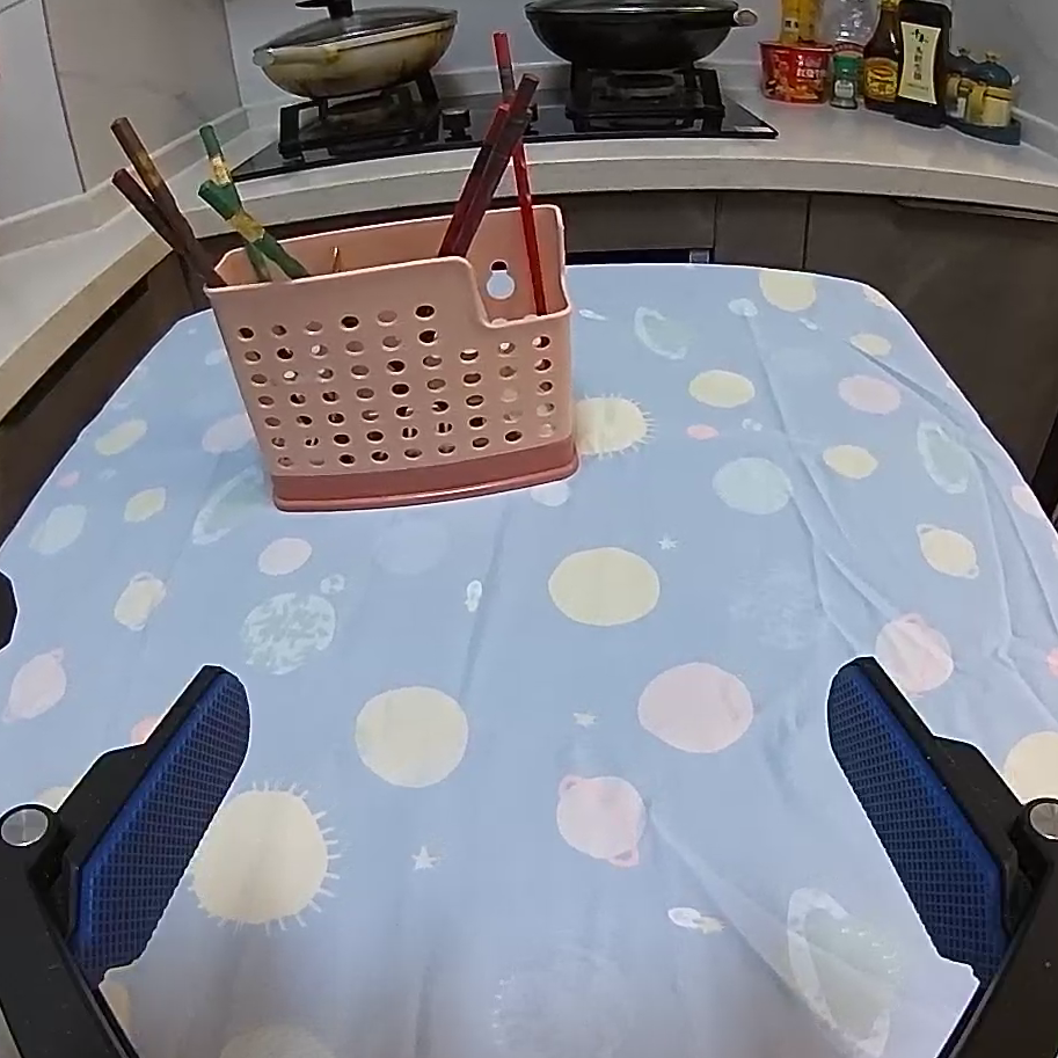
Is the breadth of the pink basket smaller than 7.5cm?
No
How far is the pink basket at (392, 381) to the metal pot at (352, 52)? (Unit: cm)
74.3cm
please estimate depth for the metal pot at (352, 52)
(Unit: cm)
84.6cm
